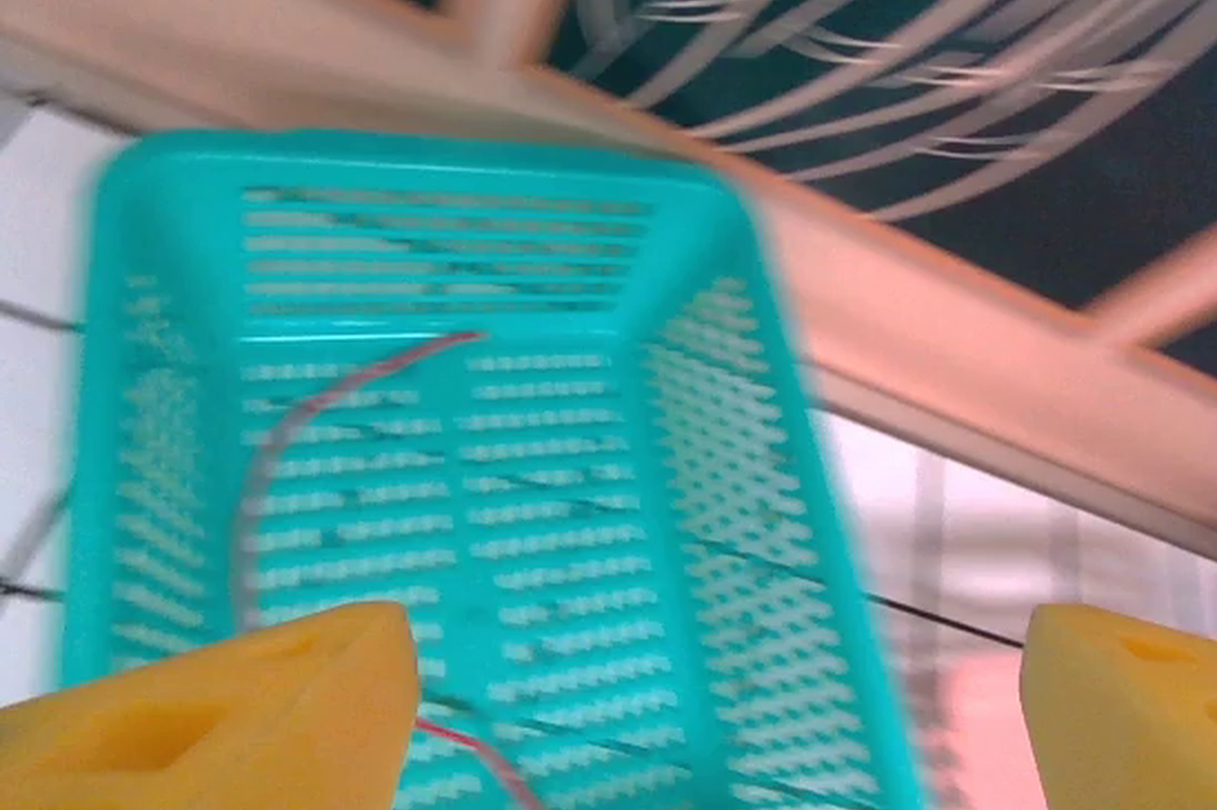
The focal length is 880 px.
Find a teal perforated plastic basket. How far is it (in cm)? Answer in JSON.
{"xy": [585, 491], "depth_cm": 42.4}
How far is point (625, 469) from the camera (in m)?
0.437
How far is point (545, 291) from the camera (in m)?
0.439
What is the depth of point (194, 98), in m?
0.442
